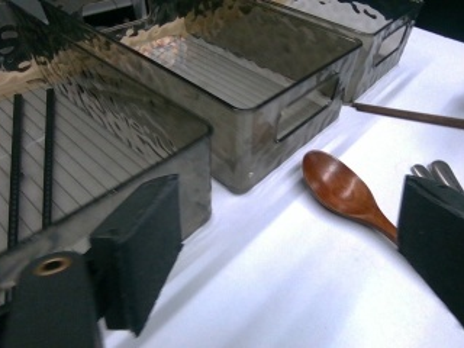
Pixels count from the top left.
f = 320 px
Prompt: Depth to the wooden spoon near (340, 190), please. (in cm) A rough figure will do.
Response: 23 cm

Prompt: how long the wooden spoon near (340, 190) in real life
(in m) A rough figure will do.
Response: 0.09 m

